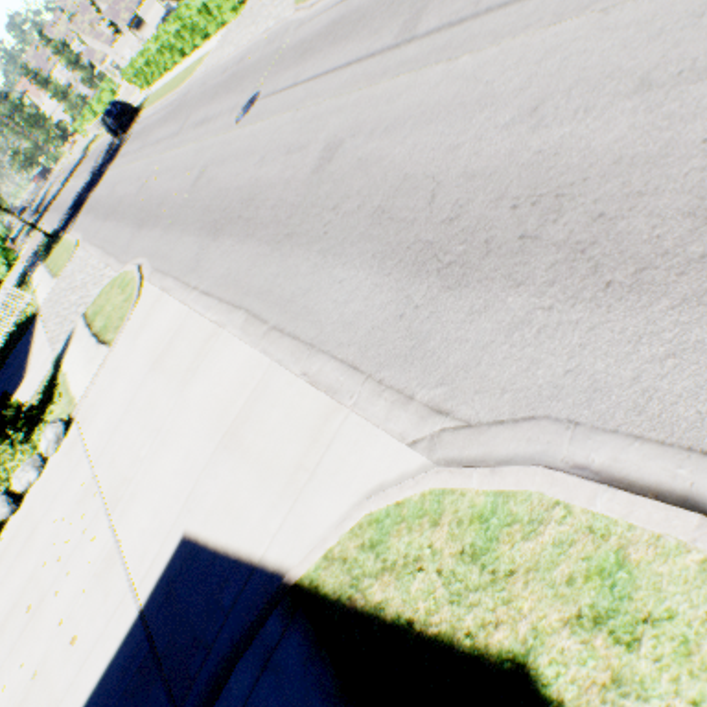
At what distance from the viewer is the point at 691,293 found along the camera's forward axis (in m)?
3.50

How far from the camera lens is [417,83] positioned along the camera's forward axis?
8539mm

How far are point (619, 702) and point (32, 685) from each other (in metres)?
8.31

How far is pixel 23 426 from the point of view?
16050 mm

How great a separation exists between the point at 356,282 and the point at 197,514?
3219 millimetres

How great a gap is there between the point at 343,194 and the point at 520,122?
3.21 m

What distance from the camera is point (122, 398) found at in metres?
11.6

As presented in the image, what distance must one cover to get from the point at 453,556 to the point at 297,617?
5.33 feet

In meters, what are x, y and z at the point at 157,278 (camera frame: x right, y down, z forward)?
(-4.41, -1.73, 14.46)

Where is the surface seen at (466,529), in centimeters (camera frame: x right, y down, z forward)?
(78, 118, 388)

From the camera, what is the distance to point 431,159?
7.03m

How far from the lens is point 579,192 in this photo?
186 inches

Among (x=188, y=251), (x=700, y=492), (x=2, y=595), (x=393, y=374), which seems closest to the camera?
(x=700, y=492)

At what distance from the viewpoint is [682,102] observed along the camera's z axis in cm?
432

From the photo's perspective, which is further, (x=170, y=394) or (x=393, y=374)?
(x=170, y=394)

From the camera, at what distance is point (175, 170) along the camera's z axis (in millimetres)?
20037

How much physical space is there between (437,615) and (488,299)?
2.56 meters

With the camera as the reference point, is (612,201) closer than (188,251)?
Yes

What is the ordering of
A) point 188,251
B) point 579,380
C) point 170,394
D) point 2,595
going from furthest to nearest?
point 188,251
point 2,595
point 170,394
point 579,380

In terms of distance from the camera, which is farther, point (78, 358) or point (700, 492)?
point (78, 358)

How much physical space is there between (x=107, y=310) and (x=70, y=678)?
1060cm

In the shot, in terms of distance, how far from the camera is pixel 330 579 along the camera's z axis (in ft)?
15.4

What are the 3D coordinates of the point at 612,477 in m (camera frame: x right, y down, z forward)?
(1.55, 0.74, 3.33)
